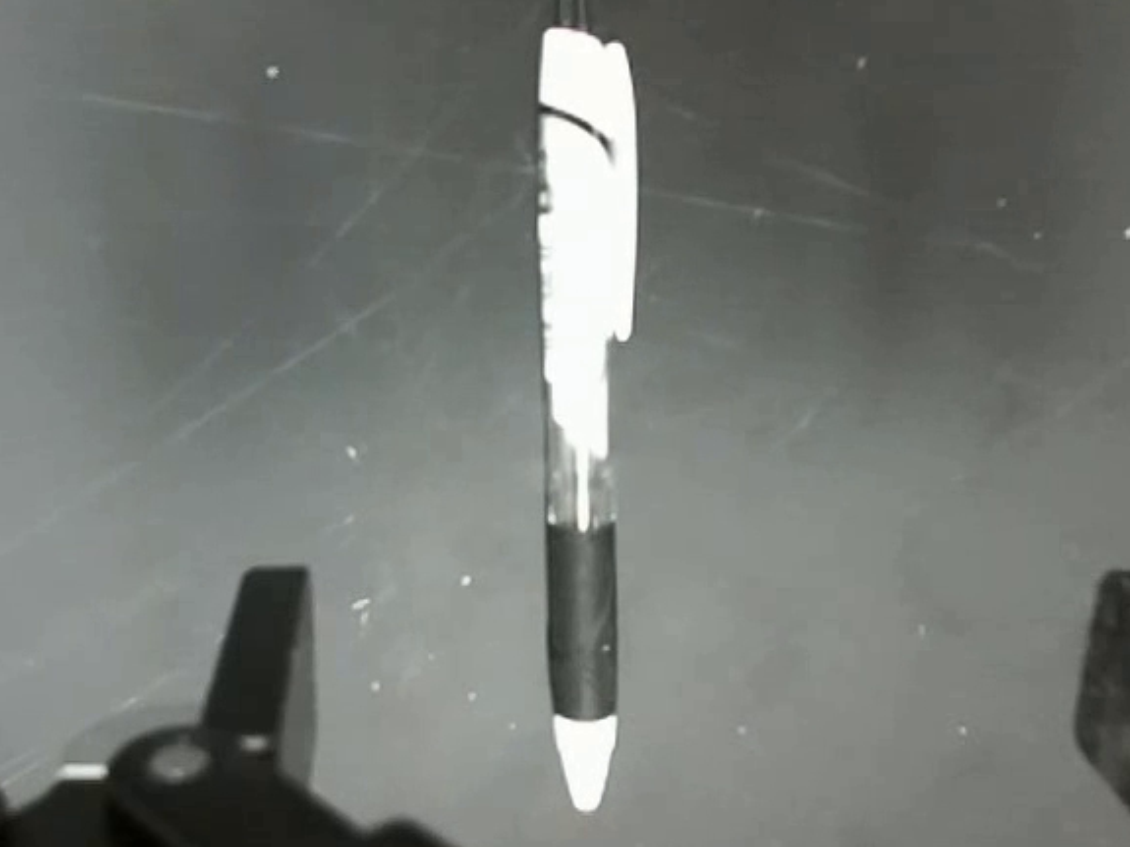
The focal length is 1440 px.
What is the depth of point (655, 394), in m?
0.23
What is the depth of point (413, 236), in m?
0.23
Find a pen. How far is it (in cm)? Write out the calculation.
Position in the image: (578, 331)
Endpoints: (587, 28), (587, 810)
Size in pixels = 810 − 28 = 782 px
Real size ≈ 13.1 cm
Distance = focal length × real size / size in pixels = 1440 × 13.1 / 782 = 24.1 cm
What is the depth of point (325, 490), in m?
0.24
